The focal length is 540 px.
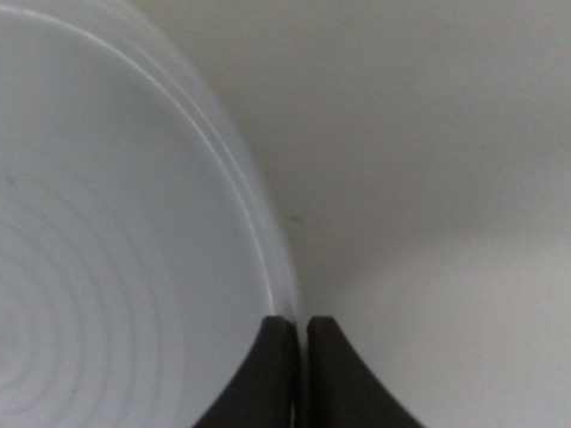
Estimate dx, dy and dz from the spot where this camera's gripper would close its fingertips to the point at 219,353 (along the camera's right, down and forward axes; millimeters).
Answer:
(-21, 7, 28)

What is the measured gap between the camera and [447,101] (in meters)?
0.157

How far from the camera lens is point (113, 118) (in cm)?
14.6

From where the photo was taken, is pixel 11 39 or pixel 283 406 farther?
pixel 11 39

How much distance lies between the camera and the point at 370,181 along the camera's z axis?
161mm

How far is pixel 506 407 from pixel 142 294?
11.0 centimetres

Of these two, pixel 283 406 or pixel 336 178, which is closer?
pixel 283 406

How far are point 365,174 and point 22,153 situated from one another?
0.098 m

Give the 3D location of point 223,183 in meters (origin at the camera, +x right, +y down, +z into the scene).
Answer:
(-0.017, -0.008, 0.148)

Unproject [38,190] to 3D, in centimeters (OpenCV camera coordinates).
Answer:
(-6.8, -0.6, 14.8)

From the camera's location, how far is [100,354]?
150mm

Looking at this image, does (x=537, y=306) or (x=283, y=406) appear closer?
(x=283, y=406)

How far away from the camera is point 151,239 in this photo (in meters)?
0.146

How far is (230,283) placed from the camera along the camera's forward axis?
0.483 feet

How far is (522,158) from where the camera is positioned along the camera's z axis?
15.5cm

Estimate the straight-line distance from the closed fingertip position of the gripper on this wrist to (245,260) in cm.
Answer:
3.6

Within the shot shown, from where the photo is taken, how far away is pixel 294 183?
162 millimetres

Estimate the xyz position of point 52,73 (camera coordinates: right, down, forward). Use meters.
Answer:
(-0.064, -0.039, 0.147)

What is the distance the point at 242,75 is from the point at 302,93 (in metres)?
0.019

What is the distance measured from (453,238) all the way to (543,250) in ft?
0.080

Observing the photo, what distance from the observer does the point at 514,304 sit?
0.158 m

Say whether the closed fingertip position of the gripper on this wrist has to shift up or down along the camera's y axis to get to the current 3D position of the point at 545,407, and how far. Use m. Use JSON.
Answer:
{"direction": "down", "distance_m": 0.024}

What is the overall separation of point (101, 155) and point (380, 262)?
86 mm

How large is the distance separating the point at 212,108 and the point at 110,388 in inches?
3.39

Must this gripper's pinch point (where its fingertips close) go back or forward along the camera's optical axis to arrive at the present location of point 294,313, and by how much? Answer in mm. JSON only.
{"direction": "forward", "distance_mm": 43}
